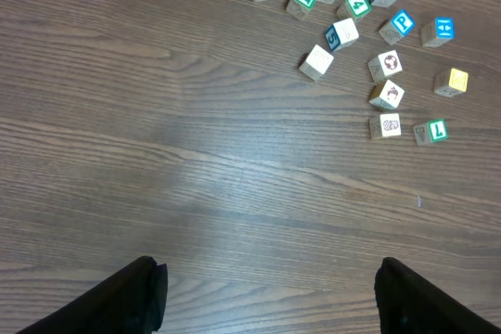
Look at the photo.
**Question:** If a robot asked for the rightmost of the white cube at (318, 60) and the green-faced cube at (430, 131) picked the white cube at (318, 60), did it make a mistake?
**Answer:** yes

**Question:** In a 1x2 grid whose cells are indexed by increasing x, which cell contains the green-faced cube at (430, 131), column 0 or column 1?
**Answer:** column 1

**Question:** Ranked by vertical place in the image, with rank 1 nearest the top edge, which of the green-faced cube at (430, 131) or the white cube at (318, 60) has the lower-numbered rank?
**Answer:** the white cube

